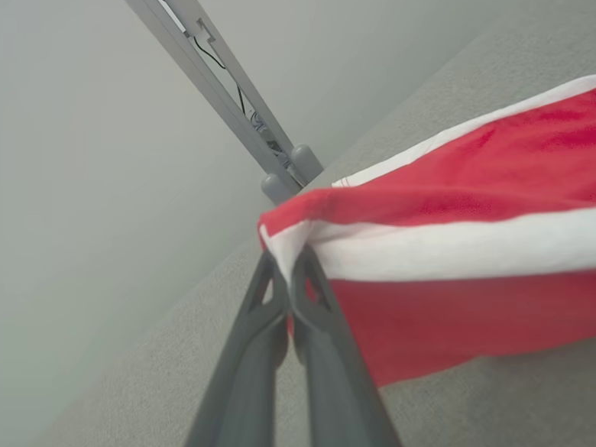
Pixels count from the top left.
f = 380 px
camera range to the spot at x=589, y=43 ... 33 centimetres
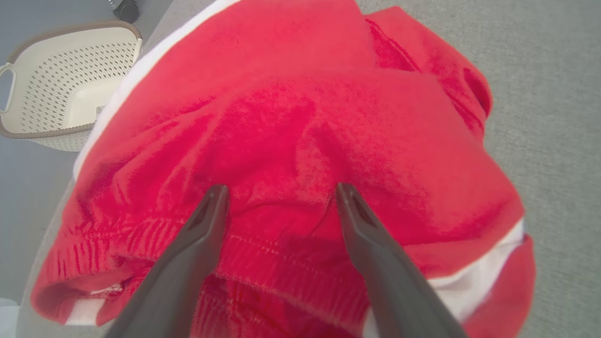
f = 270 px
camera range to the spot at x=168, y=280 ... 7 centimetres
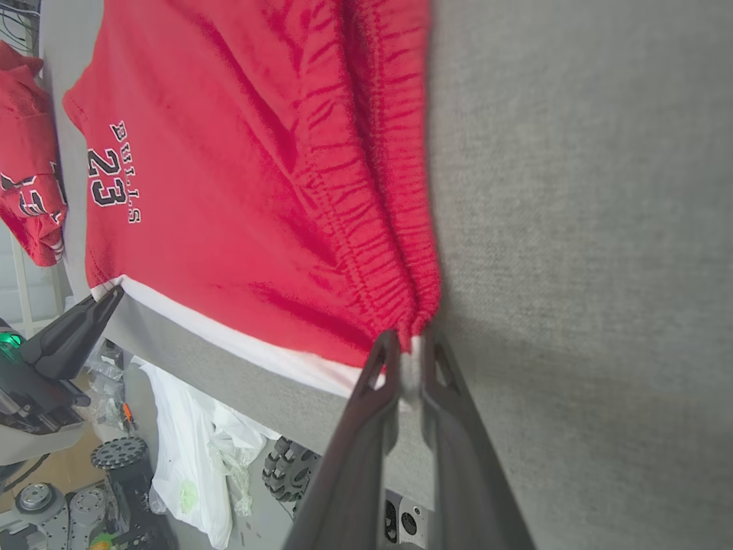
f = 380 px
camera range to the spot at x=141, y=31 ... 19 centimetres
